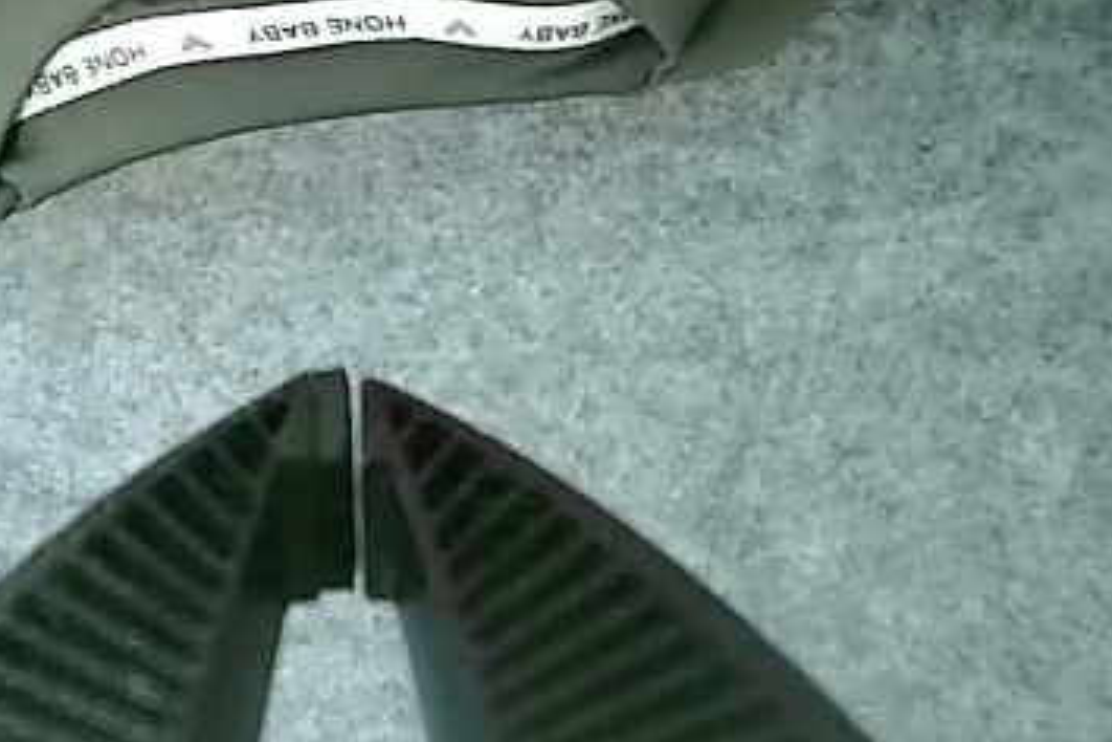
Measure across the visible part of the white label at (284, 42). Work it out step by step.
Physical size ≈ 9.6 cm
Opposite edges: (40, 73), (610, 1)
Size in pixels = √((610 - 40)² + (73 - 1)²) = 575 px
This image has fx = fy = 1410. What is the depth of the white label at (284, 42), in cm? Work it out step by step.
Depth = focal length · physical size / size in pixels = 1410 · 9.6 / 575 = 23.5 cm
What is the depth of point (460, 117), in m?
0.259
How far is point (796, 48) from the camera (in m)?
0.248
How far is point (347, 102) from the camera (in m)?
0.237
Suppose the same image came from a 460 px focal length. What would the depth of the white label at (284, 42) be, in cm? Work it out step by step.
Depth = focal length · physical size / size in pixels = 460 · 9.6 / 575 = 7.7 cm
